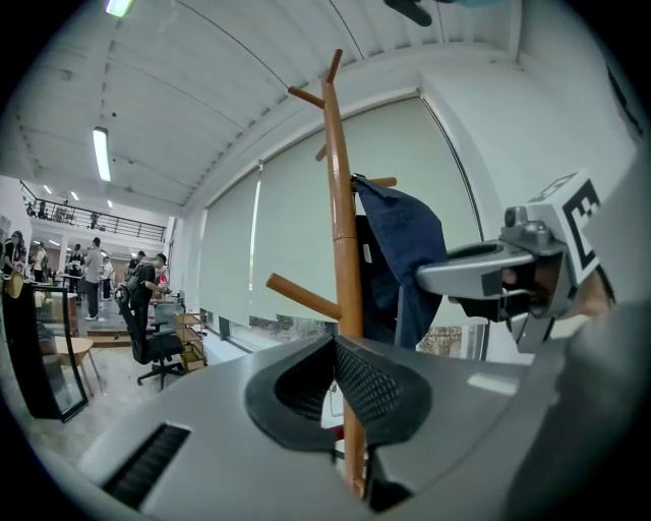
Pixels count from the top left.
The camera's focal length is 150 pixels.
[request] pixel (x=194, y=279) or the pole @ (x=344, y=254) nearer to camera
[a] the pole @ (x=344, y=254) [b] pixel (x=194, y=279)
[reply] a
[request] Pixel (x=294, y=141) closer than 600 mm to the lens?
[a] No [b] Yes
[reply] a
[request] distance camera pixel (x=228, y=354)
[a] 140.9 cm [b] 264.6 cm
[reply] a
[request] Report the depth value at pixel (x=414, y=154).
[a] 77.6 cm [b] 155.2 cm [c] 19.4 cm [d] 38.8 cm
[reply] a
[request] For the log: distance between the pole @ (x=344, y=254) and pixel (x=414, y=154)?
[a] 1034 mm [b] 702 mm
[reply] a
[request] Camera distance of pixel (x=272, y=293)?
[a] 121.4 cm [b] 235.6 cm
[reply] a
